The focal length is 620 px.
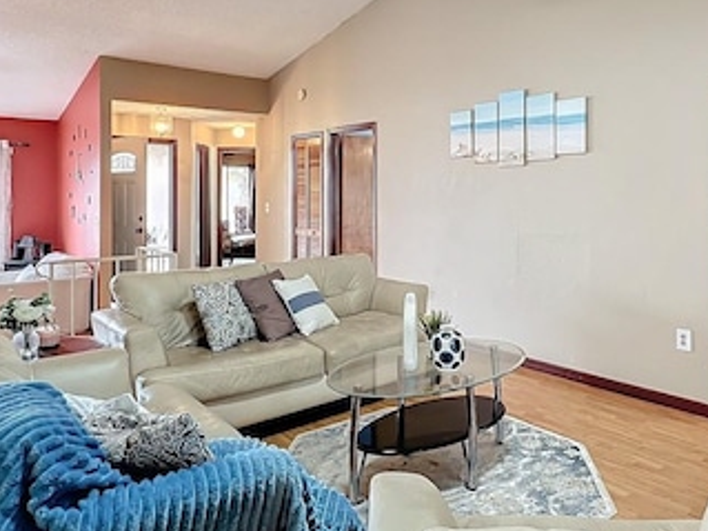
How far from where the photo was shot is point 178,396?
8.86 ft

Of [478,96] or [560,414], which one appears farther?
[478,96]

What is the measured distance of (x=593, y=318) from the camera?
4.04m

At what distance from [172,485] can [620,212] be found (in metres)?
3.25

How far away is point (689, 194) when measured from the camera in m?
3.46

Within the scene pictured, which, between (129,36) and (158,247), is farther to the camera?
(158,247)

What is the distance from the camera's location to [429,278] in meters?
5.29

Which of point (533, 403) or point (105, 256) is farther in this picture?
point (105, 256)

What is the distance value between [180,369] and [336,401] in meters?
1.02

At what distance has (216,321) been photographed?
3473 mm

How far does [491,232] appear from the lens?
15.4 ft

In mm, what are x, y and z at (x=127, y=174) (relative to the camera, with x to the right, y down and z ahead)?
(-2783, -1185, 7904)

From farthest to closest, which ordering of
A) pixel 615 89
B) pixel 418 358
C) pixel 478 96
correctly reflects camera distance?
pixel 478 96, pixel 615 89, pixel 418 358

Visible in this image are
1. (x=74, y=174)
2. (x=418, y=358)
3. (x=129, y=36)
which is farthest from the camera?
(x=74, y=174)

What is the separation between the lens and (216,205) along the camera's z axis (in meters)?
9.00

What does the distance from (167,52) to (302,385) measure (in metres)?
4.16

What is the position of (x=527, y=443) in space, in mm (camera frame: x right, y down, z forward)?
(892, 879, 3222)

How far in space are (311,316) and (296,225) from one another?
3381mm

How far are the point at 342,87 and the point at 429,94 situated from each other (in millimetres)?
1256

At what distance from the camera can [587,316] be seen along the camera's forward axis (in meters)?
4.08

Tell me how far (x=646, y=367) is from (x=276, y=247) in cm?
456

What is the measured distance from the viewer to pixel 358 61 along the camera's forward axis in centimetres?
580

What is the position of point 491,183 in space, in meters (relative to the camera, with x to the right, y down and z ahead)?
(1.06, -0.65, 4.64)
